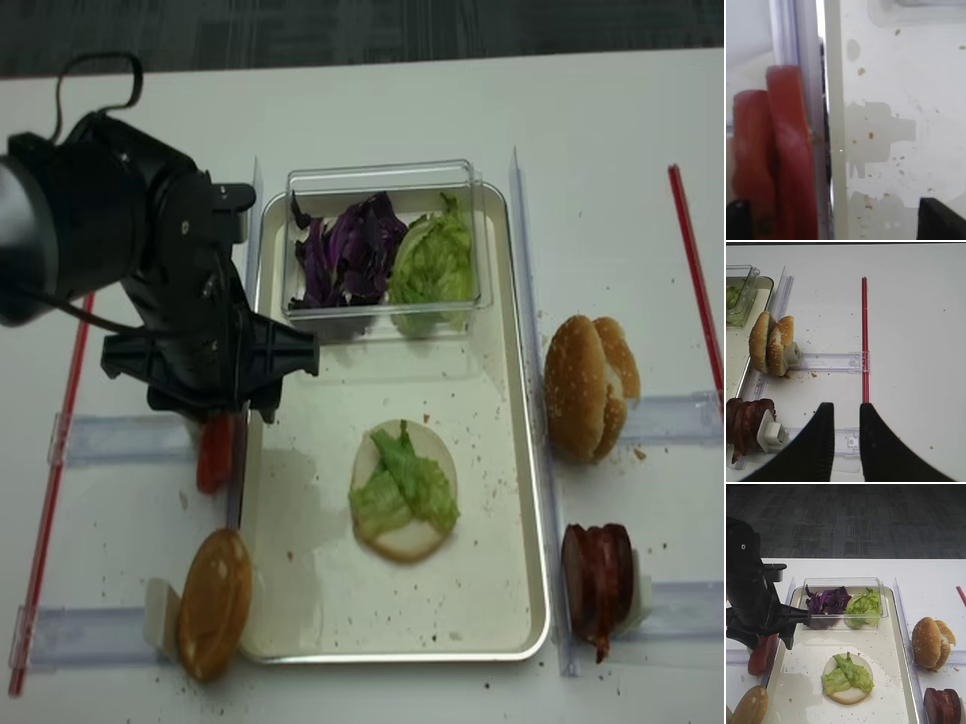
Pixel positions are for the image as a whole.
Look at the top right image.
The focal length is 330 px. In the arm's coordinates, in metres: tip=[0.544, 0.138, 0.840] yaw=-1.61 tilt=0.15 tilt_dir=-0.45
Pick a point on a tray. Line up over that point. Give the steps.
Tray: pixel (920, 135)
Spot straight below the gripper: (827, 173)
Offset right in the picture ~ 0.049 m
Offset up in the picture ~ 0.021 m
Picture right, in the arm's axes = (cos(yaw), sin(yaw)) = (cos(-1.61), sin(-1.61)) = (-0.039, -0.999)
Picture up, in the arm's axes = (-sin(yaw), cos(yaw)) = (0.999, -0.039)
Move = offset right * picture right + offset up * picture up = 0.049 * (-0.039, -0.999) + 0.021 * (0.999, -0.039) = (0.019, -0.050) m
Goal = tip + move = (0.544, 0.138) + (0.019, -0.050) = (0.563, 0.088) m
Distance to move = sqrt(0.019**2 + (-0.050)**2) = 0.053 m
Lined up to begin with (within 0.02 m)? 0.053 >= 0.02, so no
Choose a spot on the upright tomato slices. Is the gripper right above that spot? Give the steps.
Upright tomato slices: pixel (779, 182)
Spot straight below the gripper: (827, 173)
Offset right in the picture ~ -0.020 m
Offset up in the picture ~ 0.015 m (as if seen from straight overhead; perspective puts the point's pixel below the landing spot)
Picture right, in the arm's axes = (cos(yaw), sin(yaw)) = (cos(-1.61), sin(-1.61)) = (-0.039, -0.999)
Picture up, in the arm's axes = (-sin(yaw), cos(yaw)) = (0.999, -0.039)
Move = offset right * picture right + offset up * picture up = -0.020 * (-0.039, -0.999) + 0.015 * (0.999, -0.039) = (0.016, 0.019) m
Goal = tip + move = (0.544, 0.138) + (0.016, 0.019) = (0.560, 0.157) m
Distance to move = sqrt(0.016**2 + 0.019**2) = 0.025 m
Lined up (within 0.02 m)? 0.025 >= 0.02, so no
